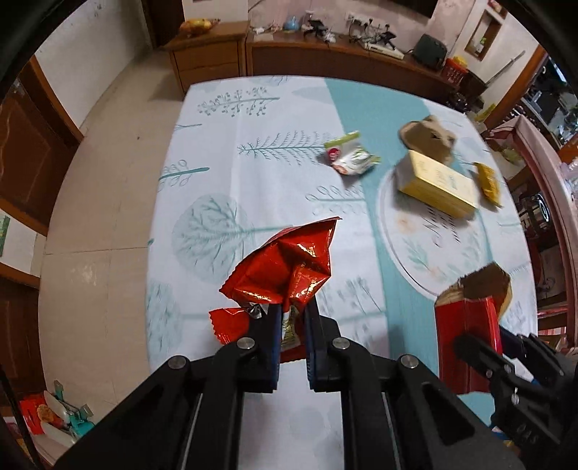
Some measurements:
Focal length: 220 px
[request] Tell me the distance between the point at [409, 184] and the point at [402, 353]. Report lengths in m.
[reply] The distance is about 0.183 m.
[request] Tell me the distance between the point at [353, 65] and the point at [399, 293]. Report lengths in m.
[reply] The distance is about 1.605 m.
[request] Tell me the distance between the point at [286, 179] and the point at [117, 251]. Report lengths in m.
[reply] The distance is about 1.028 m.
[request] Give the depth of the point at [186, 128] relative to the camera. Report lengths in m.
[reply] It's about 0.258 m away.
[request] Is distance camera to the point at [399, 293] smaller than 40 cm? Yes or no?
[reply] Yes
